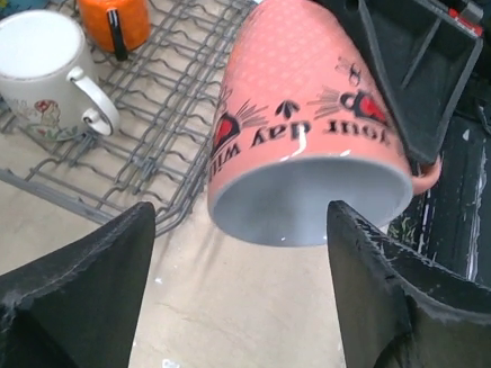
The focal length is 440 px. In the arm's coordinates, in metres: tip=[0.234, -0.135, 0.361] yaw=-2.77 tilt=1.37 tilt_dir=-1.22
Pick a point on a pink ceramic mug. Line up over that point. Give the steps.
Pink ceramic mug: pixel (305, 134)
Where the gripper would land: (240, 212)
Error right in the picture ~ 0.016 m
Error up in the picture ~ 0.012 m
Picture right, in the arm's axes = (cos(yaw), sin(yaw)) = (cos(-2.77), sin(-2.77)) = (-0.932, -0.363)
Picture up, in the arm's axes = (-sin(yaw), cos(yaw)) = (0.363, -0.932)
Move = error right * picture right + error up * picture up = 0.016 * (-0.932, -0.363) + 0.012 * (0.363, -0.932) = (-0.011, -0.017) m
New position = tip + move = (0.234, -0.135) + (-0.011, -0.017) = (0.223, -0.152) m
Distance to move = sqrt((-0.011)**2 + (-0.017)**2) = 0.02025 m
Lined up to begin with (within 0.02 m)? 0.02025 >= 0.02, so no
